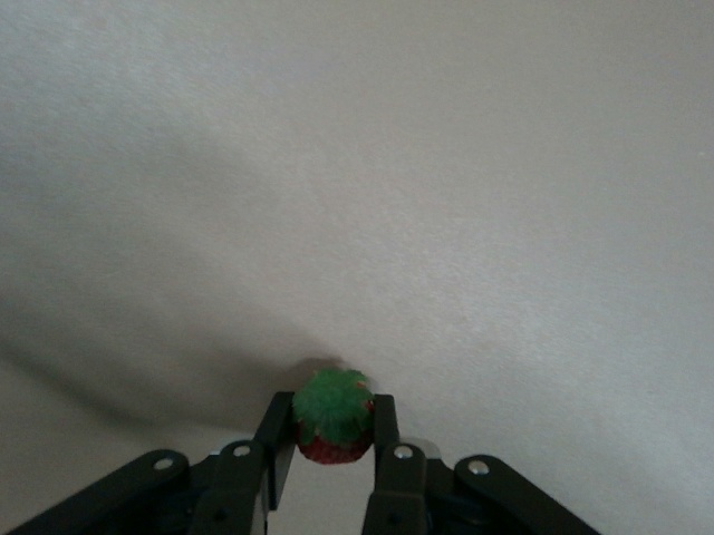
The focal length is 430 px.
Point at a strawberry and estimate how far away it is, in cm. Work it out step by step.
Location: (333, 407)
Endpoints: (333, 370), (333, 463)
Apparent span = 463 − 370 = 93 px
True span ≈ 3.0 cm
Distance from the camera = focal length × true span / apparent span = 430 × 3.0 / 93 = 13.9 cm
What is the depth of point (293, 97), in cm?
14.9
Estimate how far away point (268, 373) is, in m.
0.157
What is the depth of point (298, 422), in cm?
14.4
